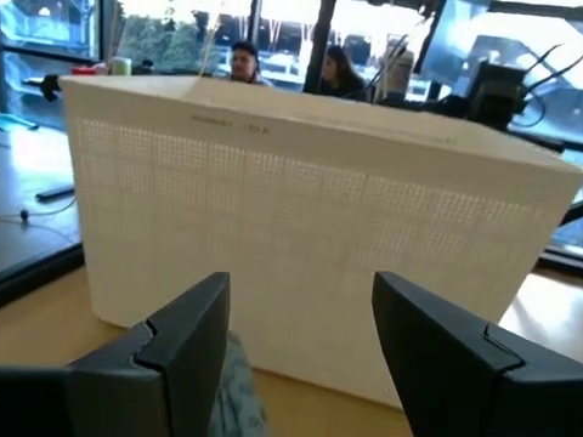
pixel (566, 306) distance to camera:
0.584 meters
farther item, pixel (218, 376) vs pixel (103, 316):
pixel (103, 316)
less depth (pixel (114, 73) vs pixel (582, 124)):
pixel (114, 73)
